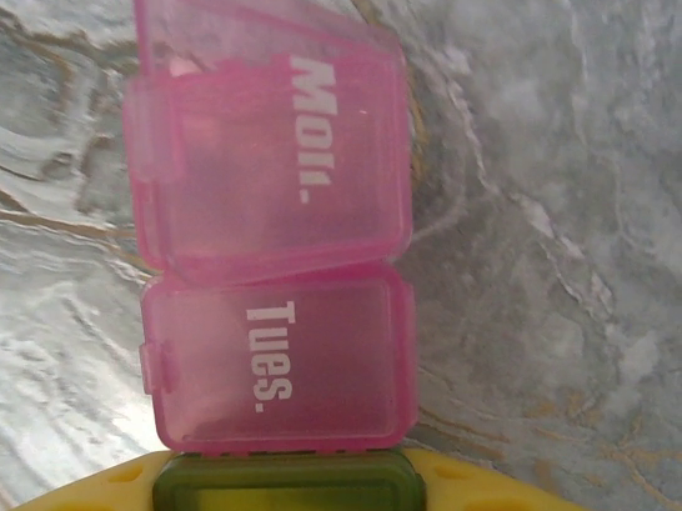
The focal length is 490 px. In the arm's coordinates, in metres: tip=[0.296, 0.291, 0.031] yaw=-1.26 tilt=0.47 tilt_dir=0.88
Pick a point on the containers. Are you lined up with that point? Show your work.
Containers: at (276, 356)
Spot straight below the gripper: (289, 478)
Offset right in the image ~ 0.004 m
Offset up in the image ~ 0.028 m
Image right, in the arm's axes = (cos(yaw), sin(yaw)) = (cos(-1.26), sin(-1.26)) = (0.306, -0.952)
Image up, in the arm's axes = (-sin(yaw), cos(yaw)) = (0.952, 0.306)
Move = offset right * image right + offset up * image up = 0.004 * (0.306, -0.952) + 0.028 * (0.952, 0.306) = (0.028, 0.005) m
Target = tip + move = (0.296, 0.291) + (0.028, 0.005) = (0.324, 0.296) m
Distance to move = sqrt(0.028**2 + 0.005**2) = 0.028 m
Lined up (within 0.02 m)? 0.028 >= 0.02, so no
